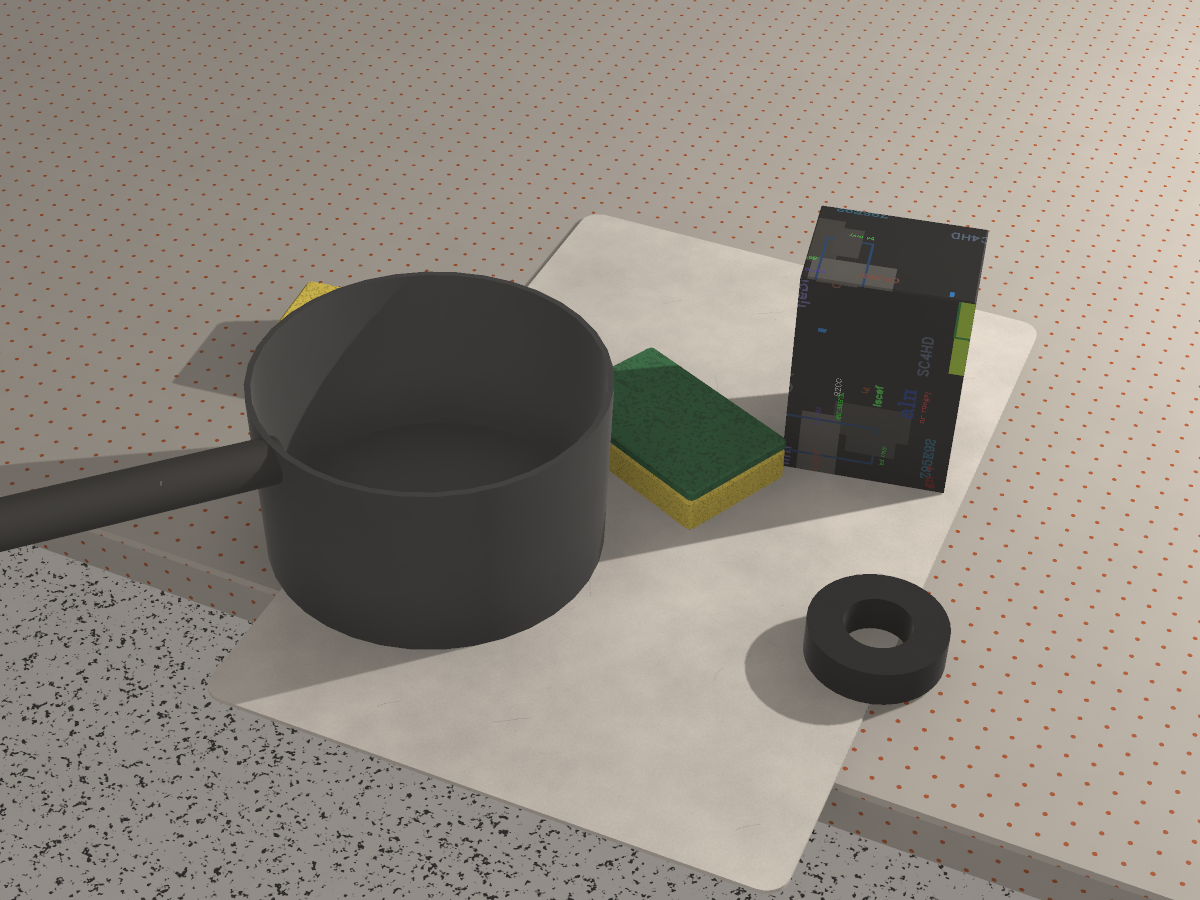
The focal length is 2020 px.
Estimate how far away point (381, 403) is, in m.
1.035
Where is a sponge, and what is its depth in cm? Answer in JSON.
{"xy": [686, 441], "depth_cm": 100.9}
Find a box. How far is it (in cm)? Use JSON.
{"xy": [881, 347], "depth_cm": 97.5}
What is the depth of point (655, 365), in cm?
105.7
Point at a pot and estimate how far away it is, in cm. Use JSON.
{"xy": [400, 425], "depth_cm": 104.8}
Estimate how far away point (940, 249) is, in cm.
98.1
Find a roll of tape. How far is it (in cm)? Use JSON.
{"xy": [869, 664], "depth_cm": 90.1}
